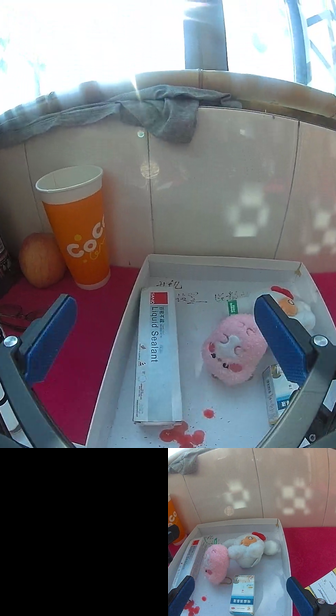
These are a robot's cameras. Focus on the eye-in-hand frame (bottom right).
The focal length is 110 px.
Prompt: how long the pink plush seen at <216, 566> in real life
(Unit: cm) No need to be exact.
Response: roughly 7 cm

Prompt: I'm wondering how far the blue-and-white medicine box seen at <242, 595> is from the pink plush seen at <216, 566>. (Unit: cm) No need to be exact.
Response: roughly 7 cm

